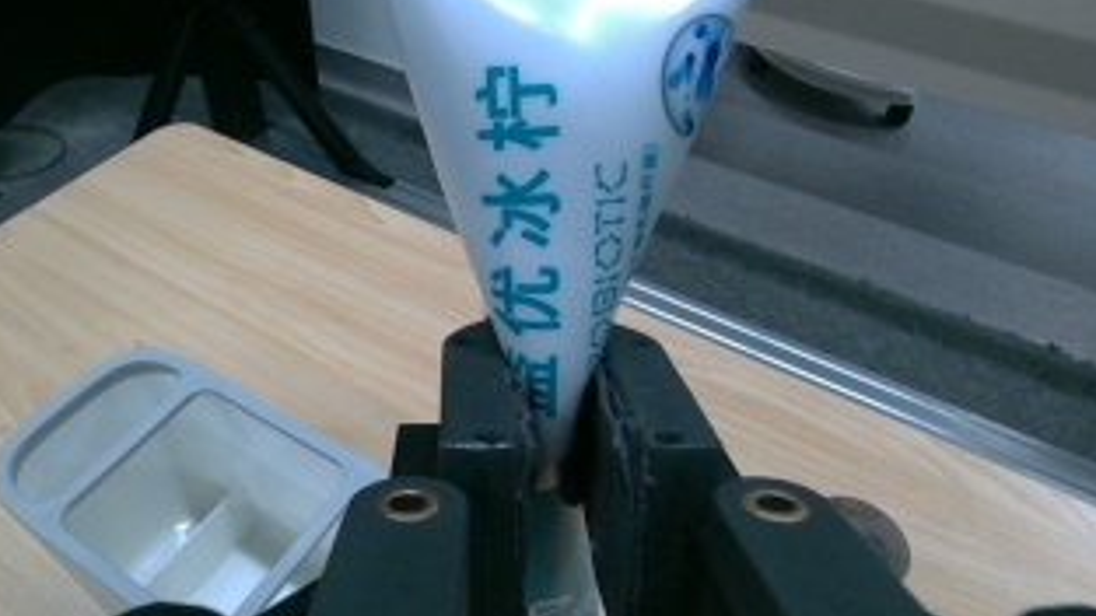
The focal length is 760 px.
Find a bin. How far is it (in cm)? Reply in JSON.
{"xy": [173, 484], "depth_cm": 29.4}
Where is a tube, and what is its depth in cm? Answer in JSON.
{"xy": [562, 141], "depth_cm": 7.1}
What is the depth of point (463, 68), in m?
0.069
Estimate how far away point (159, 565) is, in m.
0.302
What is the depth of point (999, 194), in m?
1.520
